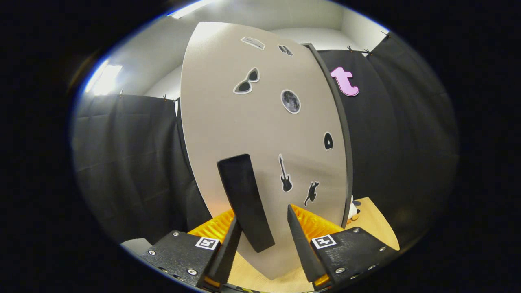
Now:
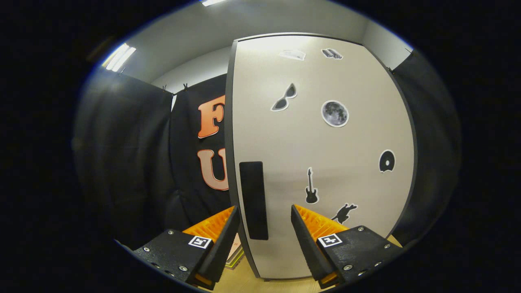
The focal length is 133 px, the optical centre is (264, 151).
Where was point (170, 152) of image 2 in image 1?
[180, 153]
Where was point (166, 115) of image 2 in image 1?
[173, 120]
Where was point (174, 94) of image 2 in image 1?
[175, 100]
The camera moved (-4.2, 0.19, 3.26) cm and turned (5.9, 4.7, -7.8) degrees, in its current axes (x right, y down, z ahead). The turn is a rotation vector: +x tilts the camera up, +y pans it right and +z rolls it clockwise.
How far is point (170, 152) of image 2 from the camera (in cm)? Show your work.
Match in image 1: (180, 153)
Lens distortion: too large to triangulate
Depth by eye ≈ 92.5 cm
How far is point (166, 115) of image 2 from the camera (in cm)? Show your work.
Match in image 1: (173, 120)
Lens distortion: too large to triangulate
Depth by eye ≈ 89.7 cm
